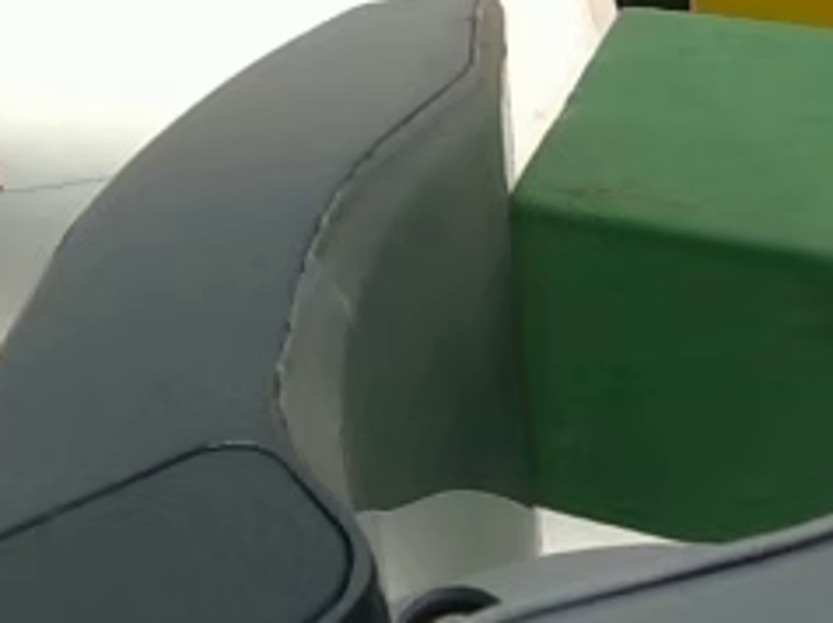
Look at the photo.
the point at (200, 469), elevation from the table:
187 millimetres
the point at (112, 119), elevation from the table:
0 millimetres
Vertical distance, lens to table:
233 millimetres
